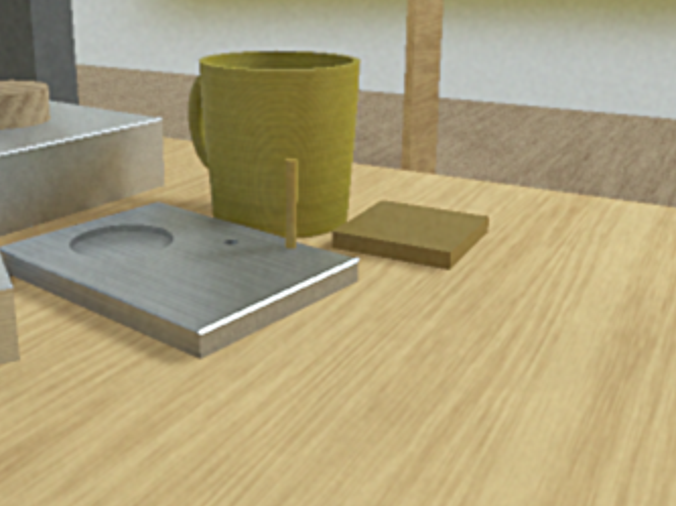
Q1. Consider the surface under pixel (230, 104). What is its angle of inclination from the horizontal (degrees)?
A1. 87 deg

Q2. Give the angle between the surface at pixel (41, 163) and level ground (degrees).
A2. 90 deg

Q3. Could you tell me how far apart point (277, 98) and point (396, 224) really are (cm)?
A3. 8.6 cm

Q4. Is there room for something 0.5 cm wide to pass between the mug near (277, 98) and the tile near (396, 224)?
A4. yes

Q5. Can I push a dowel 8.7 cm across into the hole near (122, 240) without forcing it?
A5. no

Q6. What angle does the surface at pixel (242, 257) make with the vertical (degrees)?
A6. 90 deg

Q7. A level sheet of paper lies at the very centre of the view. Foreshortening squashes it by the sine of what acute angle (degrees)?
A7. 20 deg

